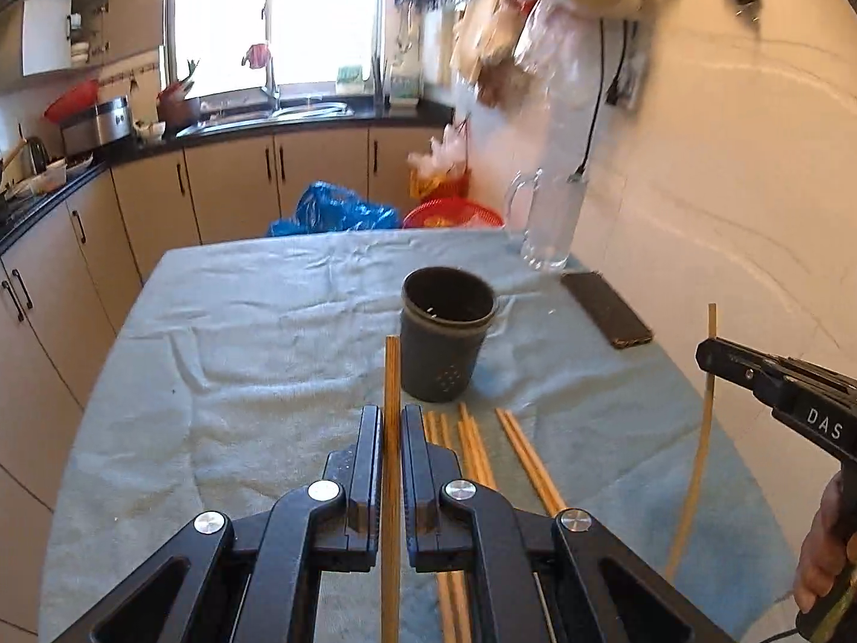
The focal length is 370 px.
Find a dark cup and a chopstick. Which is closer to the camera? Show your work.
Dark cup: pixel (447, 306), depth ≈ 34.3 cm
Chopstick: pixel (393, 347), depth ≈ 14.2 cm
Depths: 14.2 < 34.3
Closer to the camera: chopstick
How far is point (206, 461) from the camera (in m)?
0.270
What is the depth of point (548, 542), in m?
0.064
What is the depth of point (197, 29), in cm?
128.2
